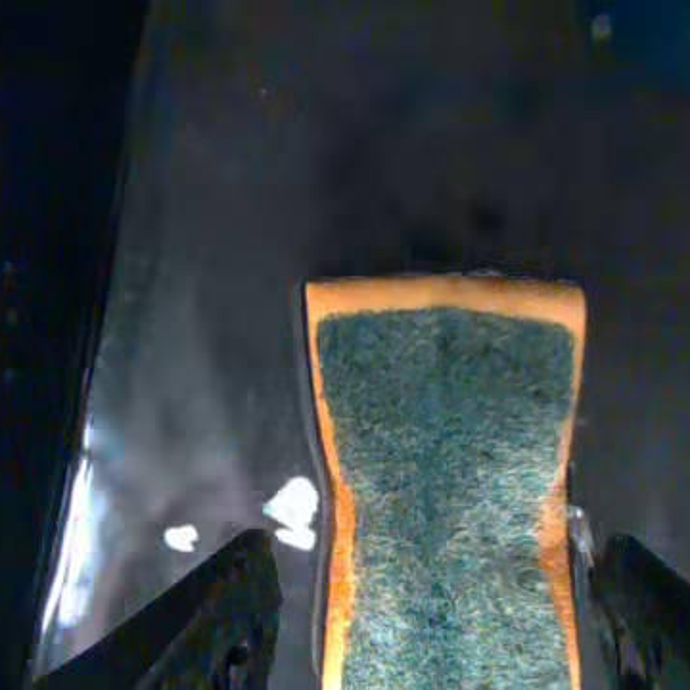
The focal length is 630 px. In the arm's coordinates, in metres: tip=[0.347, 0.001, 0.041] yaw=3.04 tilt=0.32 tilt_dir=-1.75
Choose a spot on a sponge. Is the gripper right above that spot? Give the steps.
Sponge: at (449, 460)
Going straight down, the gripper lands at: (429, 521)
Gap right in the picture ≈ 0.003 m
Gap up in the picture ≈ 0.011 m
Picture right, in the arm's axes = (cos(yaw), sin(yaw)) = (cos(3.04), sin(3.04)) = (-0.995, 0.101)
Picture up, in the arm's axes = (-sin(yaw), cos(yaw)) = (-0.101, -0.995)
Move = gap right × picture right + gap up × picture up = 0.003 × (-0.995, 0.101) + 0.011 × (-0.101, -0.995) = (-0.004, -0.011) m
New position = tip + move = (0.347, 0.001) + (-0.004, -0.011) = (0.343, -0.010) m
Length of the move = √((-0.004)² + (-0.011)²) = 0.012 m
Lined up (within 0.02 m)? 0.012 < 0.02, so yes
